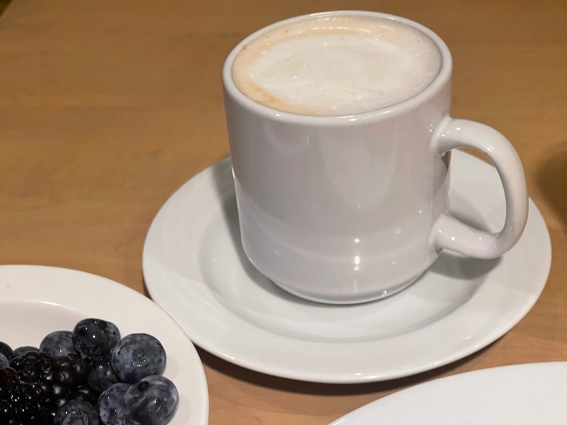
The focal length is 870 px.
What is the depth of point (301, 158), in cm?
30.3
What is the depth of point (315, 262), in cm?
32.6
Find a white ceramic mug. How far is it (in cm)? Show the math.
Position in the image: (359, 188)
Endpoints: (236, 188), (527, 190)
Apparent size = sqrt((527 - 236)^2 + (190 - 188)^2) = 291 px
Actual size: about 10.5 cm
Distance from the camera = focal length * actual size / apparent size = 870 * 10.5 / 291 = 31.4 cm
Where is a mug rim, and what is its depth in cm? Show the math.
Position in the image: (350, 117)
Endpoints: (224, 85), (452, 70)
Apparent size = sqrt((452 - 224)^2 + (85 - 70)^2) = 228 px
Actual size: about 7.9 cm
Distance from the camera = focal length * actual size / apparent size = 870 * 7.9 / 228 = 30.1 cm
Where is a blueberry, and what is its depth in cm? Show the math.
Position in the image: (138, 357)
Endpoints: (112, 367), (164, 350)
Apparent size = sqrt((164 - 112)^2 + (367 - 350)^2) = 55 px
Actual size: about 1.9 cm
Distance from the camera = focal length * actual size / apparent size = 870 * 1.9 / 55 = 30.1 cm
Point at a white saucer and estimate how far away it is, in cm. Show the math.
Position in the image: (338, 333)
Endpoints: (146, 284), (539, 293)
Apparent size = sqrt((539 - 146)^2 + (293 - 284)^2) = 393 px
Actual size: about 15.4 cm
Distance from the camera = focal length * actual size / apparent size = 870 * 15.4 / 393 = 34.1 cm
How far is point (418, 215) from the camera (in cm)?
32.5
